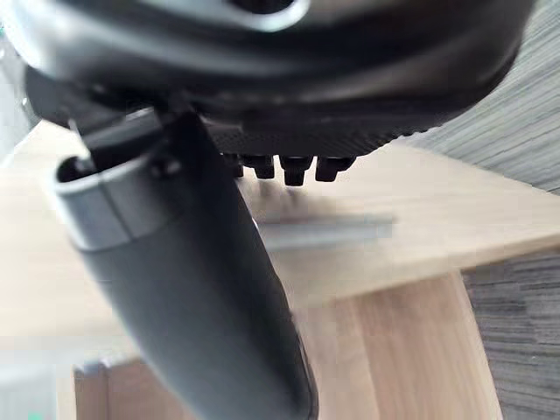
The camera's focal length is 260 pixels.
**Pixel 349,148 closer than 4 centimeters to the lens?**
no

